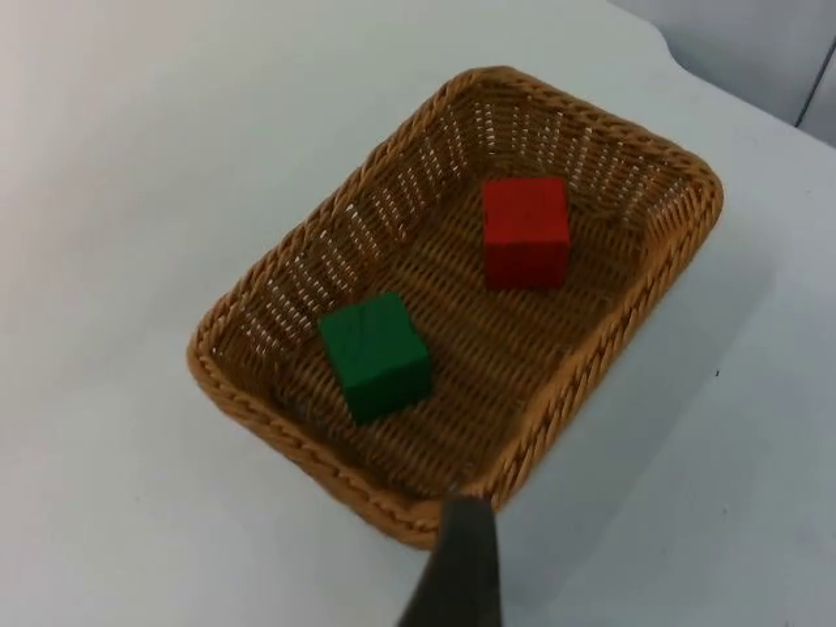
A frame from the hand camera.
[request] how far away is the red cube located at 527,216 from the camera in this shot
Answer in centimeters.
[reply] 46.6
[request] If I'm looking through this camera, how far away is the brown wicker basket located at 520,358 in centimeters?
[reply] 47.8
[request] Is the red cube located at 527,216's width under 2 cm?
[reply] no
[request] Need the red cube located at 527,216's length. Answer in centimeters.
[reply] 6.7
